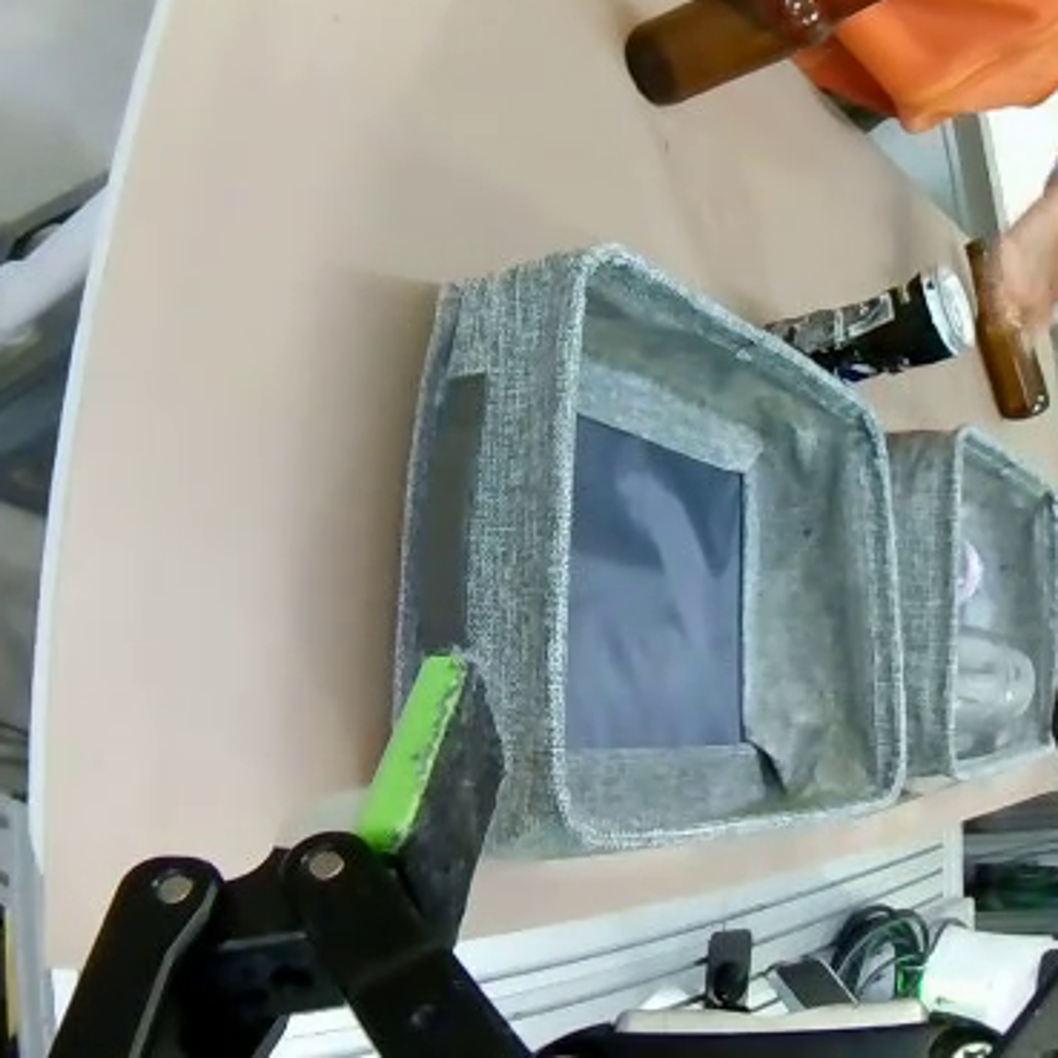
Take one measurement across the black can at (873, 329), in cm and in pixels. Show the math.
Real size: about 4.6 cm
Edge pixels: (863, 301), (889, 374)
Apparent size = sqrt((889 - 863)^2 + (374 - 301)^2) = 77 px
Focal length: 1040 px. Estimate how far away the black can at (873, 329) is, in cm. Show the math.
Distance = focal length * real size / apparent size = 1040 * 4.6 / 77 = 62.1 cm
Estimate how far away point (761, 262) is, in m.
0.69
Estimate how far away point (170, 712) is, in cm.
31.4
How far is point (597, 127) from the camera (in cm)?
57.4
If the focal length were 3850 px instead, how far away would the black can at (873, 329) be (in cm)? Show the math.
Distance = focal length * real size / apparent size = 3850 * 4.6 / 77 = 230.0 cm
